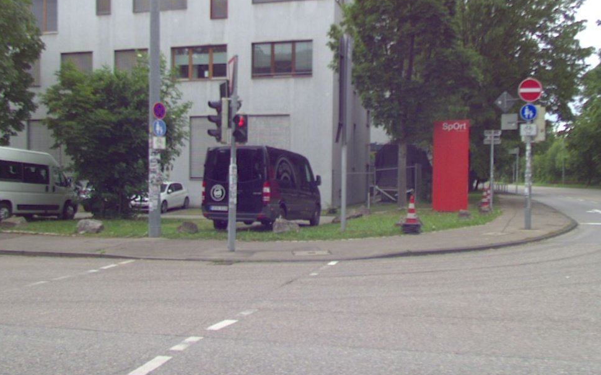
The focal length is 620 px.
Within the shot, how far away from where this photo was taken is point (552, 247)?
1413cm

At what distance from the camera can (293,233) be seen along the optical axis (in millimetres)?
15508

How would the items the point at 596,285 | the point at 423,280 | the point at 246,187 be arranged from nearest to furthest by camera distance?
the point at 596,285 < the point at 423,280 < the point at 246,187

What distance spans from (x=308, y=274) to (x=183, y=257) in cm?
350

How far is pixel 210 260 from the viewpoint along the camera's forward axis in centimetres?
1275

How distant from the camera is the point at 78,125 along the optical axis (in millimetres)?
19436

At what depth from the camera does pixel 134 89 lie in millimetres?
20366

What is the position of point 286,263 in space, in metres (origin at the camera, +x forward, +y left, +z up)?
(12.29, 0.29, -1.47)

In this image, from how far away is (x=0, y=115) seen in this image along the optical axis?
106 ft

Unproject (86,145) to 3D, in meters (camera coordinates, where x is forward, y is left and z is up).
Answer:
(19.20, 6.72, 1.27)

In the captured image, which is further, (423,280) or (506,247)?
(506,247)

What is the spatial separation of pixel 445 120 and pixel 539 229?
12026 mm

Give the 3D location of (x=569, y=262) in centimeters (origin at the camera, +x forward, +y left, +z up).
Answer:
(1164, -499, -136)

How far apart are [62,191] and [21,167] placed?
227cm

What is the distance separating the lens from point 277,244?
14.8 metres

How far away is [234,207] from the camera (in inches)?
525

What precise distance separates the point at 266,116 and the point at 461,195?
12.9 metres

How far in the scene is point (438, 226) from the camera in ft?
59.3

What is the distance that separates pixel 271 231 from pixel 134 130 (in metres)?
5.66

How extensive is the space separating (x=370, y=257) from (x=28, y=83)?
2851 centimetres

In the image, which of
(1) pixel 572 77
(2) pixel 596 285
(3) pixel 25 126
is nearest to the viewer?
(2) pixel 596 285

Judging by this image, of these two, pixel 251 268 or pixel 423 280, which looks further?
pixel 251 268

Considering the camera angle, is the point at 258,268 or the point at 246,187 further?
the point at 246,187
